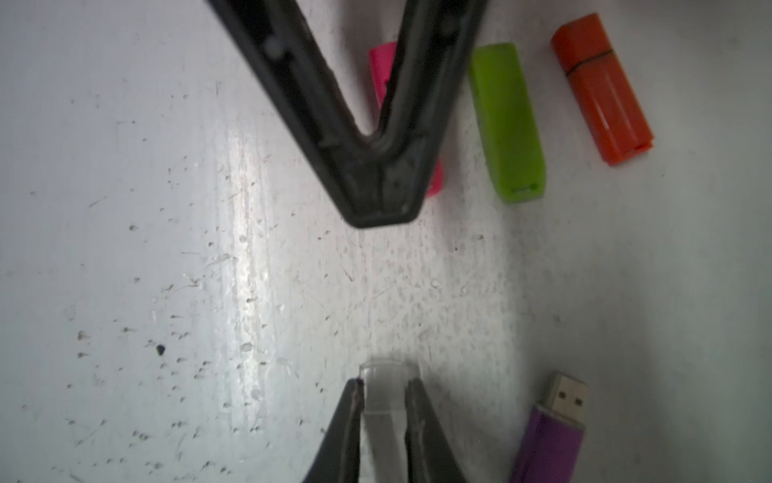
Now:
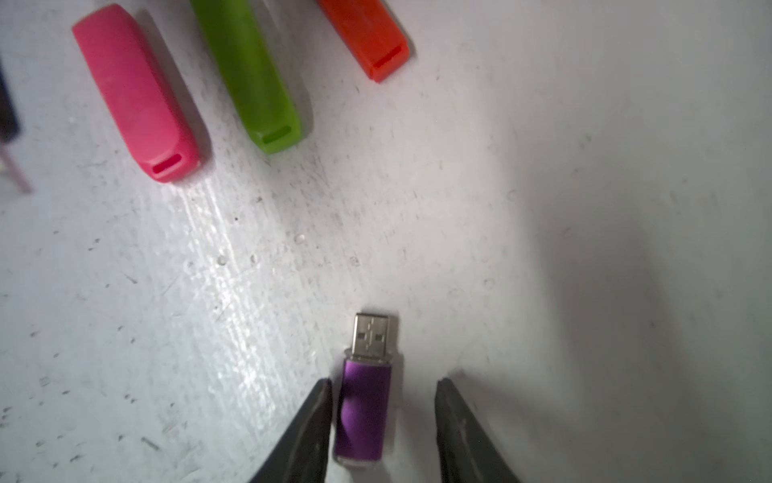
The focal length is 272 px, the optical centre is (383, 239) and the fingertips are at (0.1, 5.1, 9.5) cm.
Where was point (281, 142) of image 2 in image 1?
[523, 195]
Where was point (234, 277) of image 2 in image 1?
[442, 302]
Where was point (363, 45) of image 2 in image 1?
[617, 133]
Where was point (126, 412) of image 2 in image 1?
[312, 399]
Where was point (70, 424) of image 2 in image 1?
[259, 393]
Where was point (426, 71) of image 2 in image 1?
[653, 166]
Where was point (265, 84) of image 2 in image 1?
[527, 142]
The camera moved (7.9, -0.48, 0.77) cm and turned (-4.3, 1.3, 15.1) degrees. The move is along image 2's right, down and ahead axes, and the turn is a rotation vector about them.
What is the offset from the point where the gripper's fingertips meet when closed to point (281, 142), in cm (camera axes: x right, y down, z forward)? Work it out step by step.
In image 1: (523, 195)
Lens distortion: small
With the camera's turn undone = (523, 195) rotated by (4.3, -1.3, -15.1) degrees = (499, 140)
Shift in x = 499 - 281 = 218 px
Pixels from centre = 499 - 383 = 116 px
Depth = (focal length * move right - pixels from centre * move ahead) / shift = (272 * 7.9 - 116 * 0.77) / 218 = (2148.8 - 89.32) / 218 = 2059.48 / 218 = 9.4 cm
Right of the camera ~ -3.5 cm
Down from the camera ~ -3.1 cm
From the fingertips = (right, down, depth) - fingertips = (-3.5, -3.1, 9.4) - (0.1, 5.1, 9.5) = (-3.6, -8.2, -0.1) cm
Between the fingers? no
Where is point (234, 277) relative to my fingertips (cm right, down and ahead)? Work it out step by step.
In image 1: (442, 302)
Lens distortion: small
With the camera's turn undone = (442, 302) rotated by (4.3, -1.3, -15.1) degrees = (446, 264)
Shift in x = 446 - 234 = 212 px
Pixels from centre = 446 - 383 = 63 px
Depth = (focal length * move right - pixels from centre * move ahead) / shift = (272 * 7.9 - 63 * 0.77) / 212 = (2148.8 - 48.51) / 212 = 2100.29 / 212 = 9.9 cm
Right of the camera = (x - centre x) * depth / focal length = (234 - 383) * 9.9 / 272 = -5.4 cm
Down from the camera = (y - centre y) * depth / focal length = (277 - 239) * 9.9 / 272 = 1.4 cm
From the fingertips = (right, down, depth) - fingertips = (-5.4, 1.4, 9.9) - (0.1, 5.1, 9.5) = (-5.5, -3.7, 0.4) cm
Between the fingers? no
